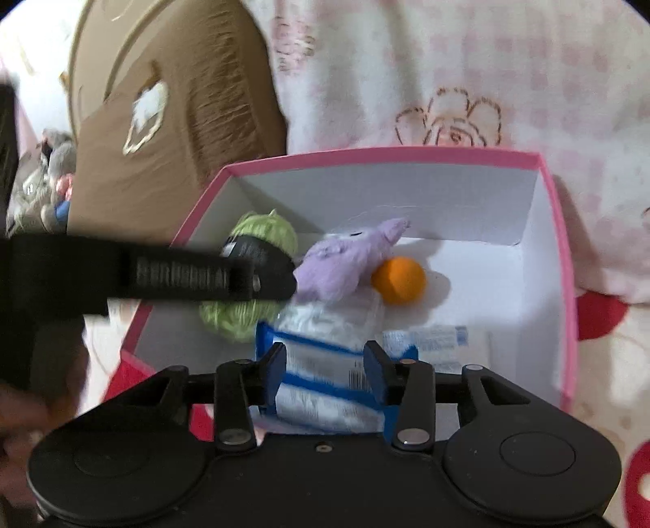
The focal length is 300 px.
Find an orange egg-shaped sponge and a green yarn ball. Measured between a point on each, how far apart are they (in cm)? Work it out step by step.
Orange egg-shaped sponge: pixel (400, 279), depth: about 22.6 cm
Green yarn ball: pixel (233, 319), depth: about 24.0 cm
Gap across the image: about 13.7 cm
Depth gap = 24.0 - 22.6 = 1.4 cm
Straight-line distance = sqrt(gap across the image^2 + depth gap^2) = sqrt(13.7^2 + 1.4^2) = 13.8 cm
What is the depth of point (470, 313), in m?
0.226
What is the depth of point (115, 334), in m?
0.372
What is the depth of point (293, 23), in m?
0.194
